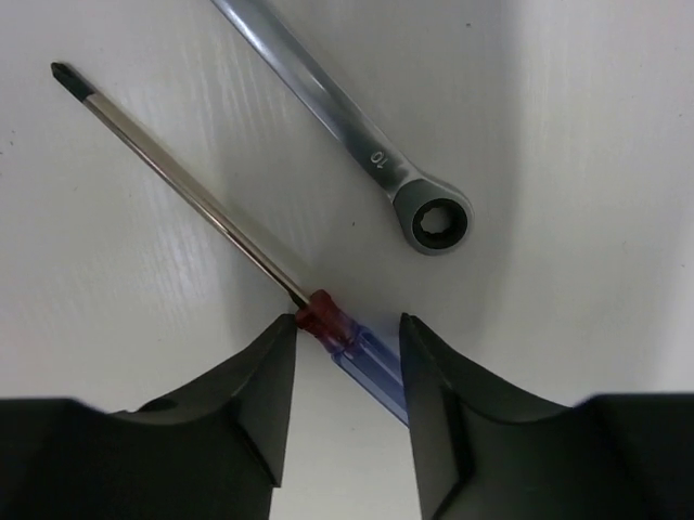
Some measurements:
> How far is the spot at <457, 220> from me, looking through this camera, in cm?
12.9 centimeters
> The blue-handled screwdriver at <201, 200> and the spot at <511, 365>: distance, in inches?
4.7 inches
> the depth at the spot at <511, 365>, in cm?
15.3 centimeters
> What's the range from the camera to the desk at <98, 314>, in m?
0.148 meters
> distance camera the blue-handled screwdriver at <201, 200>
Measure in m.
0.129 meters
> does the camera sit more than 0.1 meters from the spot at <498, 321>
yes
